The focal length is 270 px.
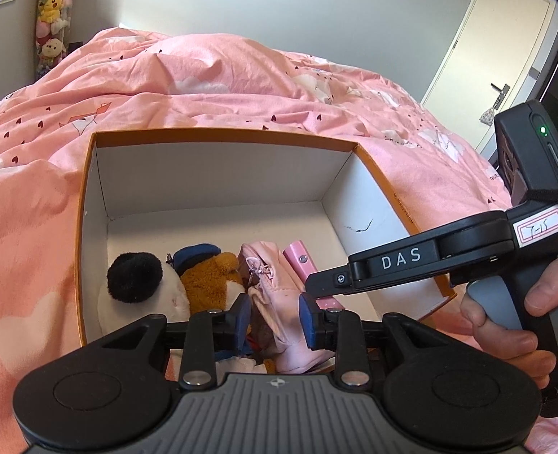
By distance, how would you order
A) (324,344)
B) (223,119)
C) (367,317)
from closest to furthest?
(324,344) → (367,317) → (223,119)

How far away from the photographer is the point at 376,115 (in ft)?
2.398

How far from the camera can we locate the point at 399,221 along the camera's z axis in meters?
0.263

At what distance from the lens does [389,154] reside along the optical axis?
0.379m

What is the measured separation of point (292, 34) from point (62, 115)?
64.21 inches

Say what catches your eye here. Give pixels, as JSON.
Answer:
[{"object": "soft pink fabric zip pouch", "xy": [272, 293]}]

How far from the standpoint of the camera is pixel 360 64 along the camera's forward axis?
66.21 inches

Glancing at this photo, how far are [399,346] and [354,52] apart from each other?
206.8cm

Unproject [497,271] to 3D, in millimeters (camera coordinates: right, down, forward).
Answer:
(113, 22, 103)

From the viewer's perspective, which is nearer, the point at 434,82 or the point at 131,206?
the point at 131,206

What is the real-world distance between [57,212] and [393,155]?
0.441 m

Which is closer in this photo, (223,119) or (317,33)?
(223,119)

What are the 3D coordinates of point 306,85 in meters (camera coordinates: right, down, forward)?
(0.074, -0.375, 0.640)

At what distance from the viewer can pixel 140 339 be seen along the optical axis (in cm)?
7.5

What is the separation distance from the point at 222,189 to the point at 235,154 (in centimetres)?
5.1

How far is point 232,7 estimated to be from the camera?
122.1 cm

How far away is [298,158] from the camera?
29.0cm

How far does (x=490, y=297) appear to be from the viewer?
111 millimetres
